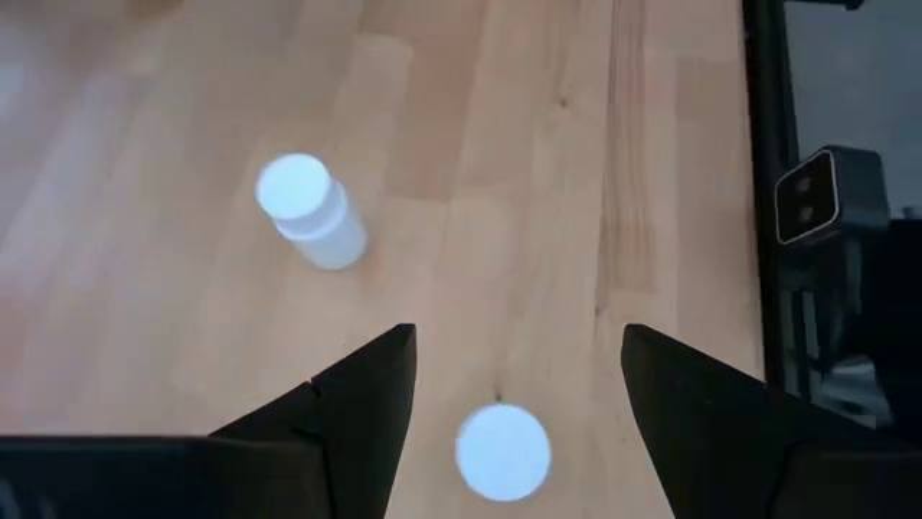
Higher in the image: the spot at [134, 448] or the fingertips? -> In the image, the fingertips appear higher than the spot at [134, 448].
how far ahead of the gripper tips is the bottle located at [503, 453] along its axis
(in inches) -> 1.9 inches along the approach axis.
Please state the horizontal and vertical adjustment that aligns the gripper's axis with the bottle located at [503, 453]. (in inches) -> The gripper should go 0.2 inches right and 2.9 inches down.
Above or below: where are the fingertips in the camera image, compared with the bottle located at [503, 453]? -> In the camera image, the fingertips are above the bottle located at [503, 453].
